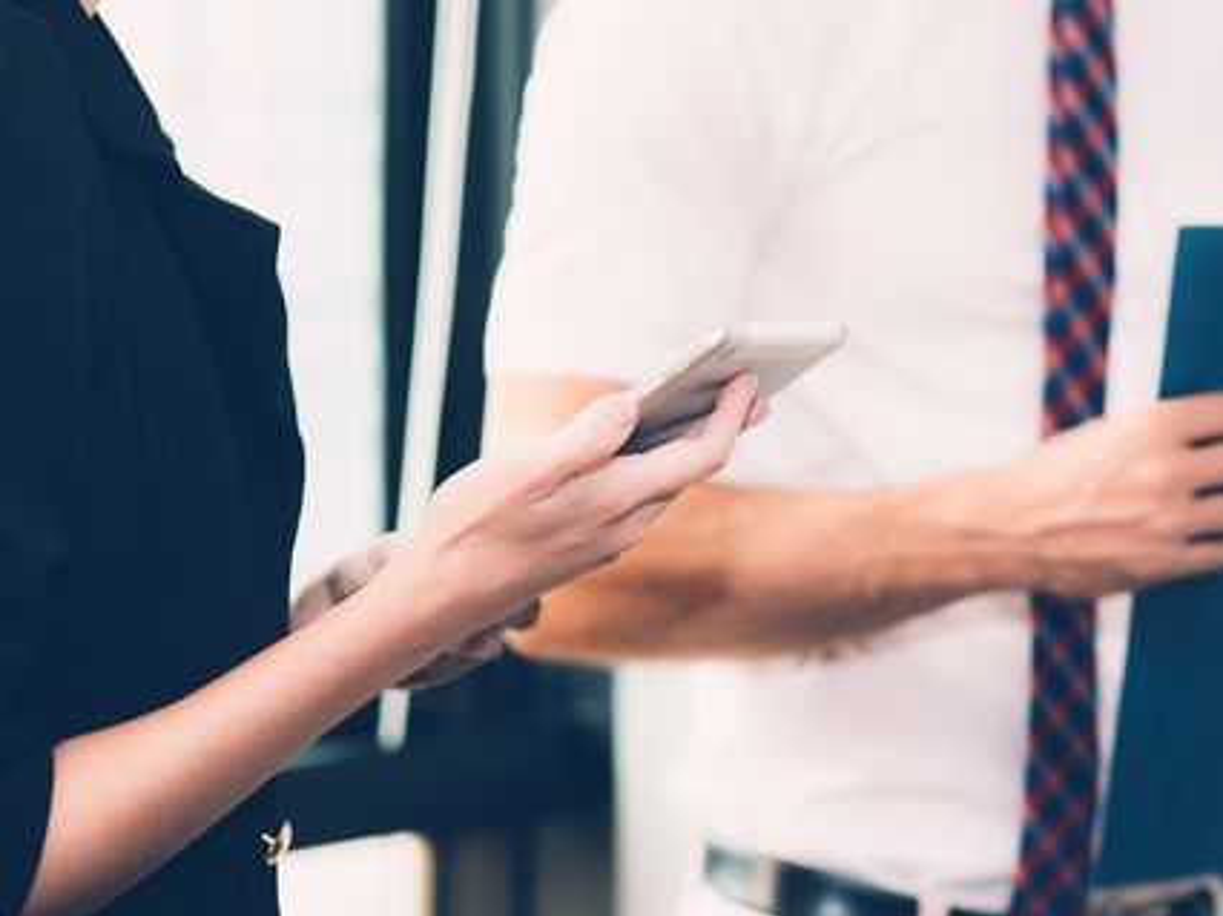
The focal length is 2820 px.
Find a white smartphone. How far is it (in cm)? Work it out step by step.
Pixel: (724, 366)
Opposite edges: (621, 452), (839, 325)
Apparent size = sqrt((839 - 621)^2 + (452 - 325)^2) = 252 px
Real size: about 10.5 cm
Distance from the camera = focal length * real size / apparent size = 2820 * 10.5 / 252 = 117.5 cm
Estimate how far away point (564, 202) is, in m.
1.453
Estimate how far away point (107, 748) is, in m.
1.084
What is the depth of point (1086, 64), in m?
1.488
